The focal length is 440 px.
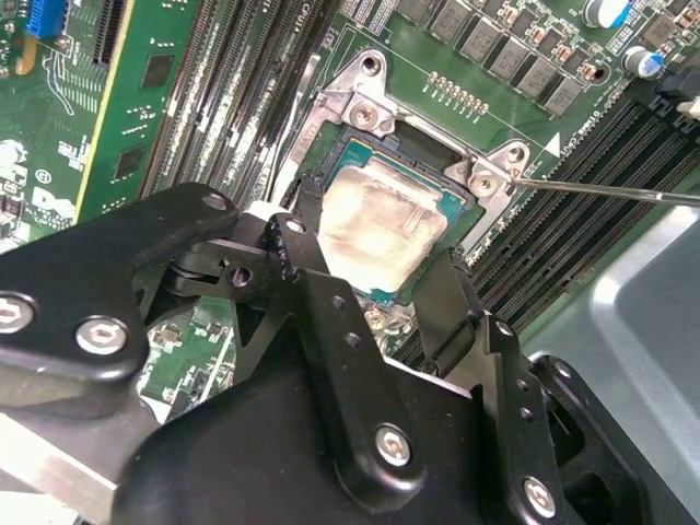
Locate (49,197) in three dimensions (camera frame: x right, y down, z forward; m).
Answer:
(-0.108, -0.023, 0.156)

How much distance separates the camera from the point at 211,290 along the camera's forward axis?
3.97 inches

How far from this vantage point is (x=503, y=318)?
7.16 inches

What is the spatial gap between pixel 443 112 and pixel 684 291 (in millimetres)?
101

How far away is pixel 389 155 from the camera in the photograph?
0.141 m

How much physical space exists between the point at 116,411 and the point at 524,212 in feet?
0.461

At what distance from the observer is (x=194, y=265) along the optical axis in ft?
0.321

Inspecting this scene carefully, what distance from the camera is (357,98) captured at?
0.131 m

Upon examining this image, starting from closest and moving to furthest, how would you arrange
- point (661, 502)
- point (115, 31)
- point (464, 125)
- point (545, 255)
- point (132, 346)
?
point (132, 346)
point (661, 502)
point (115, 31)
point (464, 125)
point (545, 255)

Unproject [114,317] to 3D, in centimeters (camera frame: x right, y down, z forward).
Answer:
(-3.4, 0.8, 6.3)

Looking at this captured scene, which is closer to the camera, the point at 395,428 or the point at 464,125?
the point at 395,428

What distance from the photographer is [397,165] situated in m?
0.143

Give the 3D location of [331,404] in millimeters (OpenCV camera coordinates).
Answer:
(-2, 22, 66)

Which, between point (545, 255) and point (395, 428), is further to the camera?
point (545, 255)

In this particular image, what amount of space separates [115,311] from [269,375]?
0.026 m

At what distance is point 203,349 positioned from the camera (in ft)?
0.652

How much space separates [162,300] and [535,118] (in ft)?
0.398

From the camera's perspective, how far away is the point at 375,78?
130 millimetres

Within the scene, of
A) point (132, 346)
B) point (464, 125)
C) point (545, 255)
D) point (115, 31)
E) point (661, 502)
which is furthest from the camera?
point (545, 255)

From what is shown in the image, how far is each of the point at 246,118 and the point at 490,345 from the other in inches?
3.90

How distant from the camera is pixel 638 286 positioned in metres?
0.160

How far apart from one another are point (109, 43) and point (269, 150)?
53 millimetres
